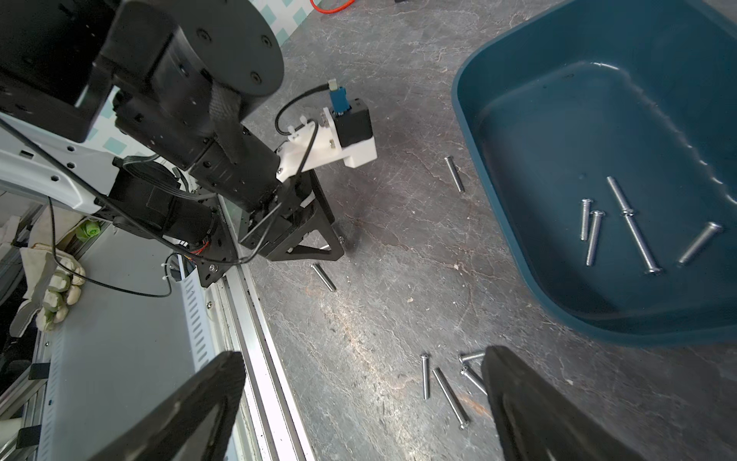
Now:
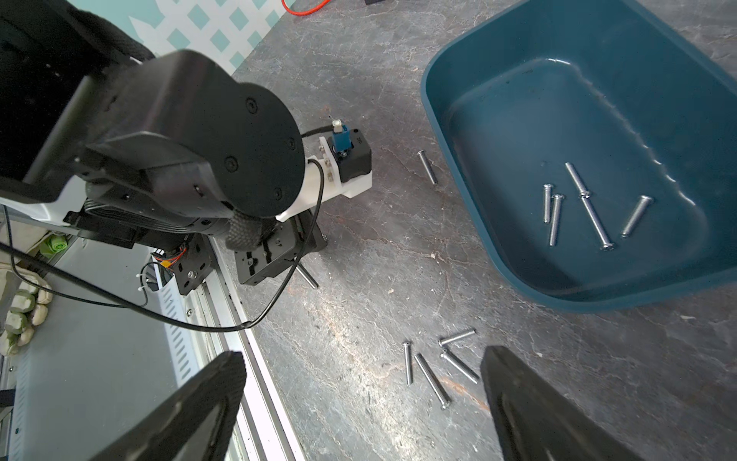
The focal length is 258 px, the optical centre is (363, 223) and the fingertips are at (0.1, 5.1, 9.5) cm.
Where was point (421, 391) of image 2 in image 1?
[438, 407]
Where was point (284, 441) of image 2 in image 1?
[296, 442]
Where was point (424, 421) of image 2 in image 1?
[440, 438]
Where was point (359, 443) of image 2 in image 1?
[371, 454]
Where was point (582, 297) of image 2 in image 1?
[622, 326]
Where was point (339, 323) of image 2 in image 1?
[356, 329]
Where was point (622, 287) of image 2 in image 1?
[669, 318]
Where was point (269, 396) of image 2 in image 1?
[283, 395]
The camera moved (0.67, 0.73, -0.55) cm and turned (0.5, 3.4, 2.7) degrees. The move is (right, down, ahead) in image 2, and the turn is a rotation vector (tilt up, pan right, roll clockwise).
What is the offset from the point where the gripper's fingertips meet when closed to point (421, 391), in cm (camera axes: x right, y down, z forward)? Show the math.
Same point in image 1: (438, 407)
Lens distortion: small
Corrected for the turn = (438, 407) rotated by (-0.5, -3.4, -2.7) degrees = (431, 404)
Parallax in y = 404 - 391 = 13 px
Pixels from centre = 404 - 223 = 181 px
Depth = (focal length * move down - pixels from centre * move ahead) / parallax = (258 * 0.73 - 181 * (-0.55)) / 13 = (188.34 - (-99.55)) / 13 = 287.89 / 13 = 22.1 cm
Right of the camera ~ 5.0 cm
Down from the camera ~ 13.5 cm
From the fingertips = (right, down, depth) - fingertips = (5.0, 13.5, 22.1) - (0.1, 5.1, 9.5) = (4.9, 8.4, 12.6) cm
If I closed now, would that point be between the fingertips? no
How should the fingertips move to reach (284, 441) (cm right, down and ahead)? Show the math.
Same point in image 1: (296, 442)
Lens distortion: small
Corrected for the turn = (296, 442) rotated by (-0.5, -3.4, -2.7) degrees = (290, 453)
Parallax in y = 453 - 441 = 12 px
Pixels from centre = 453 - 223 = 230 px
Depth = (focal length * move down - pixels from centre * move ahead) / parallax = (258 * 0.73 - 230 * (-0.55)) / 12 = (188.34 - (-126.5)) / 12 = 314.84 / 12 = 26.2 cm
Right of the camera ~ -8.0 cm
Down from the camera ~ 20.8 cm
From the fingertips = (right, down, depth) - fingertips = (-8.0, 20.8, 26.2) - (0.1, 5.1, 9.5) = (-8.1, 15.7, 16.7) cm
If I closed now, would that point be between the fingertips? no
